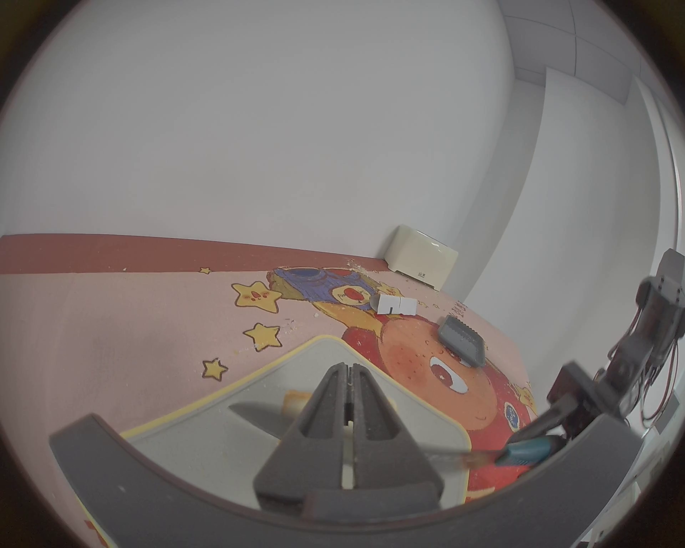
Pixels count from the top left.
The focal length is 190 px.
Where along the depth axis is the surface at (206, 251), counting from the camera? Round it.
approx. 25 cm
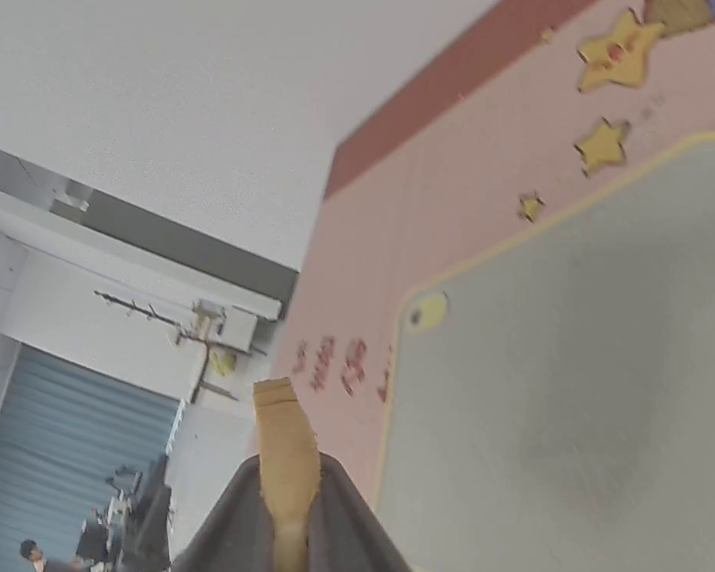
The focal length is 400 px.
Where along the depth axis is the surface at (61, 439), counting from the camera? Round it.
approx. 432 cm
